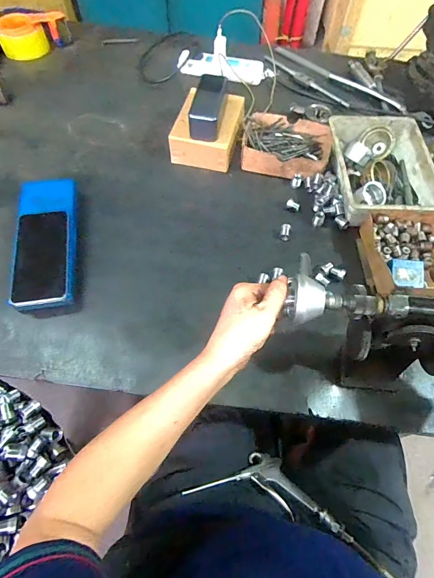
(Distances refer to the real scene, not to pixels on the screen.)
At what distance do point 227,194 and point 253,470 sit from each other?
0.498m

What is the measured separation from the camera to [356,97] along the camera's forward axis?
82.5 cm

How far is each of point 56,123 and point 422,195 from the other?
768 millimetres

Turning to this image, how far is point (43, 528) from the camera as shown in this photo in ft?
0.873

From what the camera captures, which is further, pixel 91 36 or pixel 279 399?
pixel 91 36

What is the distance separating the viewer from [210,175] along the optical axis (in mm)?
693

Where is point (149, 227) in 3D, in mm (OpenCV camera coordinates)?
(-117, -108, 602)

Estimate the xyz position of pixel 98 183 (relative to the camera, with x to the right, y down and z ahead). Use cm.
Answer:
(-22.8, -20.3, 66.5)

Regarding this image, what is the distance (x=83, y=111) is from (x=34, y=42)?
1.011 feet

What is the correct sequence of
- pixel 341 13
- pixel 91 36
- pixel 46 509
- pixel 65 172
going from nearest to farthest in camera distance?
pixel 46 509
pixel 65 172
pixel 91 36
pixel 341 13

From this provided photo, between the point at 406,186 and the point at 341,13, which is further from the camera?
the point at 341,13

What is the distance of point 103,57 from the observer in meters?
0.890

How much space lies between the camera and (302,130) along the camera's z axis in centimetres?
71.6

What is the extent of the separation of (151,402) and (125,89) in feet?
2.549

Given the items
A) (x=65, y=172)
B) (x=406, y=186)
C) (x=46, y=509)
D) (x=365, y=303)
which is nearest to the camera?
(x=46, y=509)

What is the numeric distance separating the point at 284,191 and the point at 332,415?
0.428 m

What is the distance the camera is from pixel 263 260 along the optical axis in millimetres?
580

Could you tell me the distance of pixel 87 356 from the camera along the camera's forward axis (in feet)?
1.607

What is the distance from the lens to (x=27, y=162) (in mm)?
715

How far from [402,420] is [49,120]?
88.3cm

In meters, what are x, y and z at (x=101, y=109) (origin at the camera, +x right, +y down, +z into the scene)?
(-0.255, -0.400, 0.776)

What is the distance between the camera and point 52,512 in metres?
0.277

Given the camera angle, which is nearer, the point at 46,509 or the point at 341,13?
the point at 46,509
